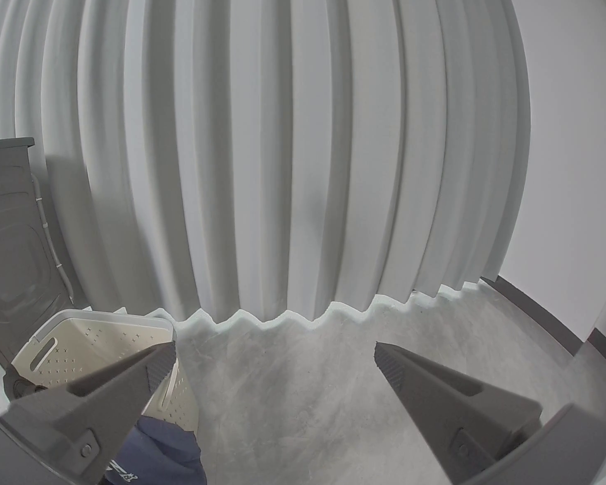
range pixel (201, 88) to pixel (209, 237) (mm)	475
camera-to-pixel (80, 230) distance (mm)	573
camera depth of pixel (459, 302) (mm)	1043
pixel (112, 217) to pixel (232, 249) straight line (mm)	475
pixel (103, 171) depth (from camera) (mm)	524
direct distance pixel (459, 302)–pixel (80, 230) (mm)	1832
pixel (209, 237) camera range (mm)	678
